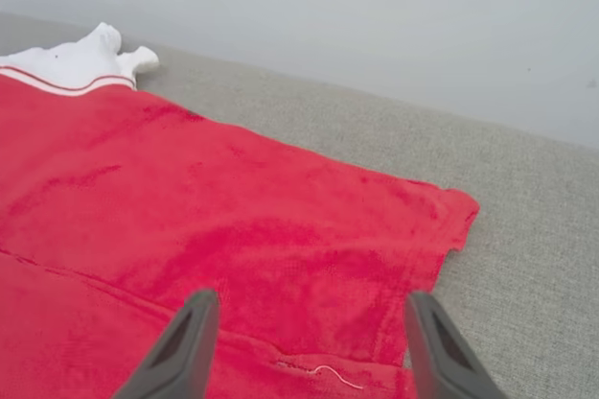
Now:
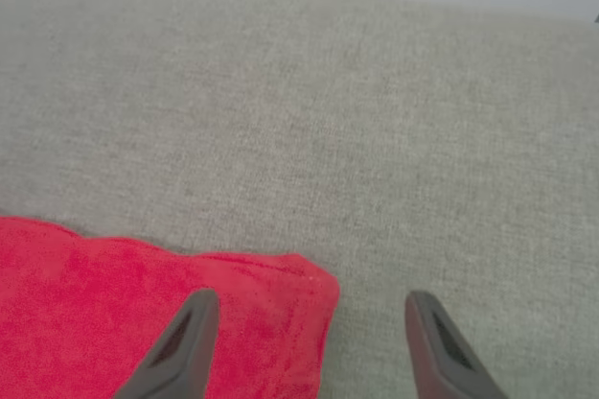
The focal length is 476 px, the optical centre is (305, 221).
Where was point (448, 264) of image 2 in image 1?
[556, 284]
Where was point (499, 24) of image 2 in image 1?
[585, 150]
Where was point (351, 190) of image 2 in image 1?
[489, 231]
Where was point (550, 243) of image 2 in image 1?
out of view
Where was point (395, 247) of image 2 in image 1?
[520, 269]
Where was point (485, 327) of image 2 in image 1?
[583, 324]
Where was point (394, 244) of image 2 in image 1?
[520, 266]
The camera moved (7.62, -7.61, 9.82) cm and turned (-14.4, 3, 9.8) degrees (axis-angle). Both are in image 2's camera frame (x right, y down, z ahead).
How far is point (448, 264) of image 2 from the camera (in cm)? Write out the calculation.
Match in image 1: (556, 284)
Lens distortion: small
With the camera's turn undone = (556, 284) rotated by (14.4, -3, -9.8) degrees = (524, 123)
Shift in y = 123 − 264 = -141 px
Pixels from centre = 123 − 221 = -98 px
Depth = (focal length × move down − pixels from centre × move ahead) ÷ shift = (476 × (-7.61) − (-98) × 9.82) ÷ (-141) = (-3622.36 − (-962.36)) ÷ (-141) = -2660 ÷ (-141) = 18.9 cm
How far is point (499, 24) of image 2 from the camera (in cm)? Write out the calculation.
Match in image 1: (585, 150)
Lens distortion: small
With the camera's turn undone = (585, 150) rotated by (14.4, -3, -9.8) degrees = (547, -24)
Shift in x = 547 − 499 = 48 px
Pixels from centre = 547 − 305 = 242 px
Depth = (focal length × move right − pixels from centre × move ahead) ÷ shift = (476 × 7.62 − 242 × 9.82) ÷ 48 = (3627.12 − 2376.44) ÷ 48 = 1250.68 ÷ 48 = 26.1 cm
